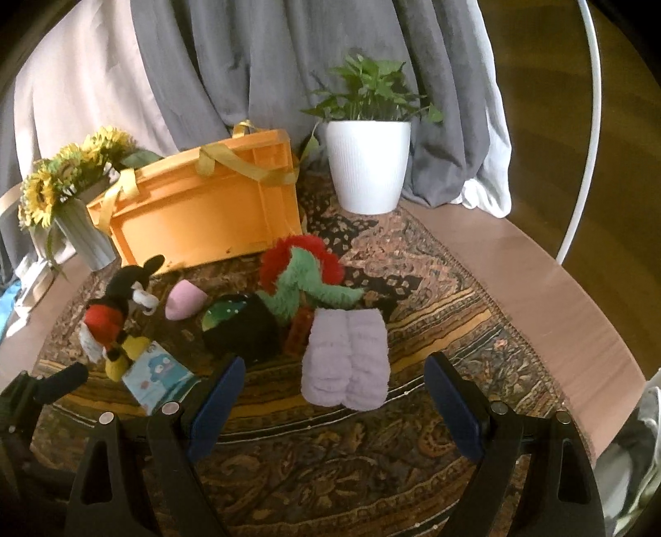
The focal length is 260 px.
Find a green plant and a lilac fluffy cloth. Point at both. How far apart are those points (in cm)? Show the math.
Green plant: at (367, 165), depth ≈ 34.2 cm
Lilac fluffy cloth: at (347, 359), depth ≈ 15.5 cm
Difference in the image plane ≈ 22.5 cm
Depth difference = 34.2 − 15.5 = 18.7 cm
Straight-line distance = √(difference in the image plane² + depth difference²) = √(22.5² + 18.7²) = 29.3 cm
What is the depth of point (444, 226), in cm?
37.1
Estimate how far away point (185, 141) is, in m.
0.448
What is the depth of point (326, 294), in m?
0.208
